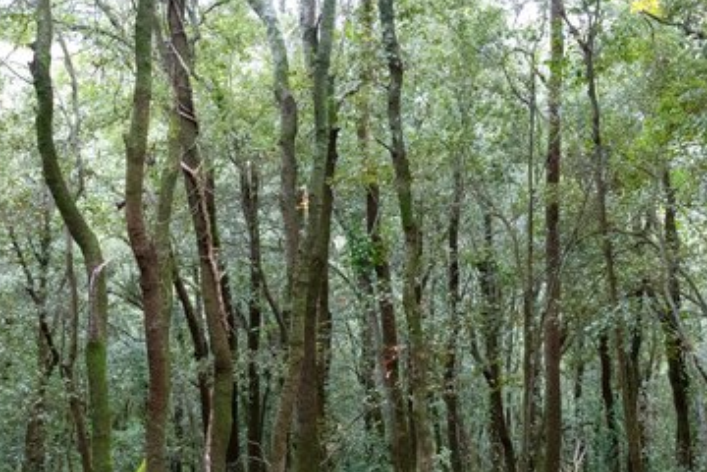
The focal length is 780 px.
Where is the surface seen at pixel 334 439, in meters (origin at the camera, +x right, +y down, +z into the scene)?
(-0.29, 3.11, 11.69)

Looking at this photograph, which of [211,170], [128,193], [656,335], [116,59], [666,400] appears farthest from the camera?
[666,400]

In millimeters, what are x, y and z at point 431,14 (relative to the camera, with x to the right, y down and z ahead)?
(1027, -2929, 10708)

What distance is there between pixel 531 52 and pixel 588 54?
0.98 meters

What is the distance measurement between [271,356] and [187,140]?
6.05m

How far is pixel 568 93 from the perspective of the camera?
12655mm

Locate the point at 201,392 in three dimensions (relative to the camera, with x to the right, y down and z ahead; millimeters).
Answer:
(-3027, 3105, 15214)

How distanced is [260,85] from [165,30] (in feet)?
13.3

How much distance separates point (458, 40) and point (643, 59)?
8.68 feet

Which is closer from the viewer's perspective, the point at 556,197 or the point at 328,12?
the point at 328,12

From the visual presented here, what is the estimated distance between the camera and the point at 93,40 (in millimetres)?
10388

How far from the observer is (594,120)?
10816mm

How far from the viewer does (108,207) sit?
46.9 feet

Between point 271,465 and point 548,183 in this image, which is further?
point 548,183

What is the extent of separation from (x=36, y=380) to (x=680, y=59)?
36.6 ft

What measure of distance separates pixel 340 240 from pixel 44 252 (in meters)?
7.35

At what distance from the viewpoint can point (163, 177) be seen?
792cm

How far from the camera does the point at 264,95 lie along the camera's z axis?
41.8 ft

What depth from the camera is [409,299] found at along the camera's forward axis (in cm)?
856

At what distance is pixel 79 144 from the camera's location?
12679mm

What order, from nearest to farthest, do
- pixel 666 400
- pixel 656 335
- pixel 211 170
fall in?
pixel 211 170 → pixel 656 335 → pixel 666 400

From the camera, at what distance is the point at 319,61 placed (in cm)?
817

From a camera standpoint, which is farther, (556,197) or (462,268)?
(462,268)
